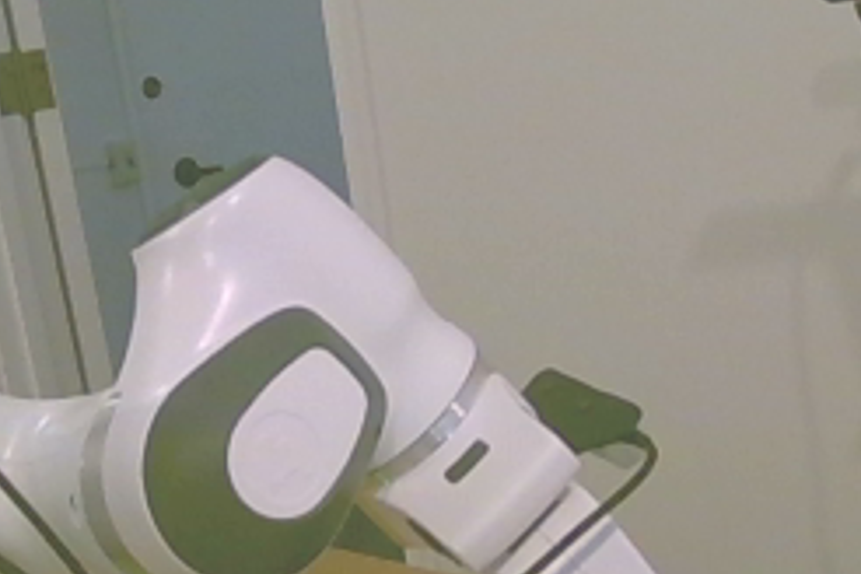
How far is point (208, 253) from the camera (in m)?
0.527
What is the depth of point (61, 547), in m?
0.547
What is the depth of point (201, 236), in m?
0.528
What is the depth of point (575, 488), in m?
0.555
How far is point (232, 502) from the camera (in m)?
0.488
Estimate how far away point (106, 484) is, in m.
0.506
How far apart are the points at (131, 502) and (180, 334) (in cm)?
6.6
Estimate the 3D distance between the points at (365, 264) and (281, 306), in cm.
4.4
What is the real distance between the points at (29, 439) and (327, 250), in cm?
15.1
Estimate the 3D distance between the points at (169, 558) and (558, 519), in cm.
15.4
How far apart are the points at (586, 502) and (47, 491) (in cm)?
21.6
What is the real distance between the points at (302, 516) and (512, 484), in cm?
8.9
